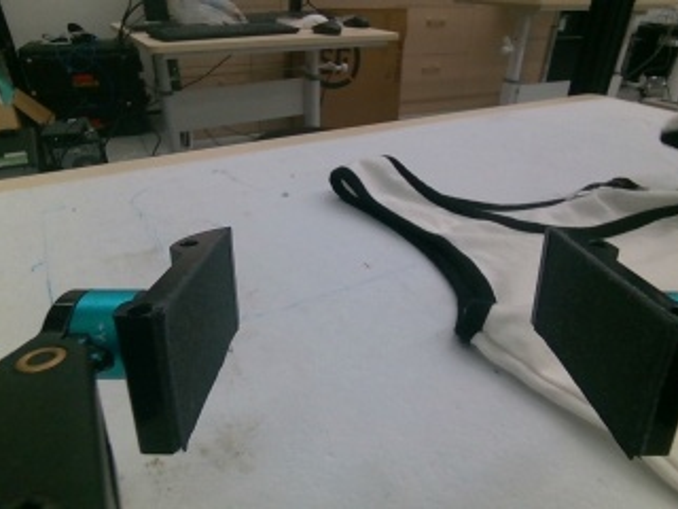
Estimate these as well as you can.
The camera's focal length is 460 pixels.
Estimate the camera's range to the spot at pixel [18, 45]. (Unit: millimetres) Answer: about 2099 millimetres
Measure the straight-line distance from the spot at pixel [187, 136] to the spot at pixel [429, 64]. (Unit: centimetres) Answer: about 131.5 centimetres
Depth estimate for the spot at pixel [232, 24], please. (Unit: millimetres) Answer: about 1633 millimetres
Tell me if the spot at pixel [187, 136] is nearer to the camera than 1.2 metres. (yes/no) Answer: no
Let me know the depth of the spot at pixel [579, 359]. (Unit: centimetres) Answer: about 9.3 centimetres
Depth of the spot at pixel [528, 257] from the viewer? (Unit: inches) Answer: about 10.0 inches
